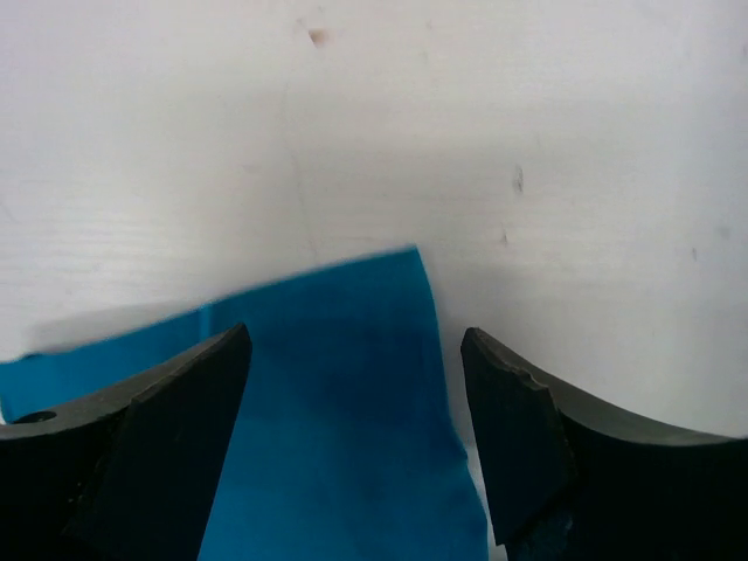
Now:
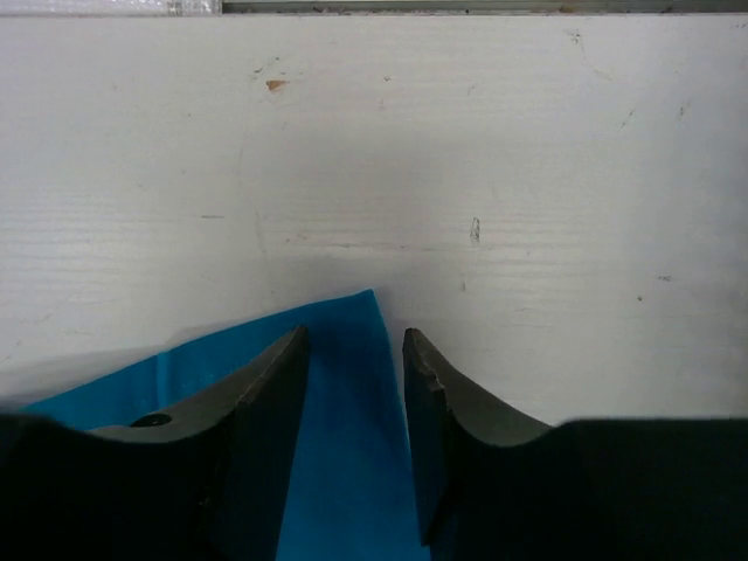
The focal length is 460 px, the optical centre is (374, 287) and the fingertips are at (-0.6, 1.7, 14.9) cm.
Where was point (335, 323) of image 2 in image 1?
[376, 283]
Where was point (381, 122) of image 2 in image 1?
[425, 73]
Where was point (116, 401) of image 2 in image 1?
[158, 350]
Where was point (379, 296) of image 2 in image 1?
[422, 251]
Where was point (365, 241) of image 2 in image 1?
[406, 196]
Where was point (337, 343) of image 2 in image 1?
[378, 300]
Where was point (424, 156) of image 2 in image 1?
[467, 105]
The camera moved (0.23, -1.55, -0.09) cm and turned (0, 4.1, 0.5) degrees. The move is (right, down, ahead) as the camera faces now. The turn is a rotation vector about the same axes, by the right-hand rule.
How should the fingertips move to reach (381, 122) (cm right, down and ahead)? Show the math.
Match in image 1: (425, 73)
Lens distortion: small
With the camera's turn undone = (425, 73) rotated by (0, -4.1, -0.5) degrees = (390, 74)
Disparity in y = 74 - 122 = -48 px
Pixels from centre = 74 - 287 = -213 px
Depth = (focal length * move down - pixels from centre * move ahead) / disparity = (460 * (-1.55) - (-213) * (-0.09)) / (-48) = (-713 - 19.17) / (-48) = -732.17 / (-48) = 15.3 cm
Right of the camera = (x - centre x) * depth / focal length = (381 - 374) * 15.3 / 460 = 0.2 cm
Down from the camera = (y - centre y) * depth / focal length = (122 - 287) * 15.3 / 460 = -5.5 cm
Offset = (right, down, depth) - fingertips = (0.2, -5.5, 15.3) - (-0.6, 1.7, 14.9) = (0.8, -7.2, 0.4) cm
If I closed now, would that point be between the fingertips? no
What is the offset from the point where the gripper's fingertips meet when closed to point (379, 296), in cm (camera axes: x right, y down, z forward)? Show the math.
Match in image 1: (422, 251)
Lens distortion: small
With the camera's turn undone = (422, 251) rotated by (0, -4.1, -0.5) degrees = (389, 251)
Disparity in y = 251 - 296 = -45 px
Pixels from centre = 251 - 287 = -36 px
Depth = (focal length * move down - pixels from centre * move ahead) / disparity = (460 * (-1.55) - (-36) * (-0.09)) / (-45) = (-713 - 3.24) / (-45) = -716.24 / (-45) = 15.9 cm
Right of the camera = (x - centre x) * depth / focal length = (379 - 374) * 15.9 / 460 = 0.2 cm
Down from the camera = (y - centre y) * depth / focal length = (296 - 287) * 15.9 / 460 = 0.3 cm
Offset = (right, down, depth) - fingertips = (0.2, 0.3, 15.9) - (-0.6, 1.7, 14.9) = (0.8, -1.4, 1.0) cm
If I closed now, would that point be between the fingertips? no
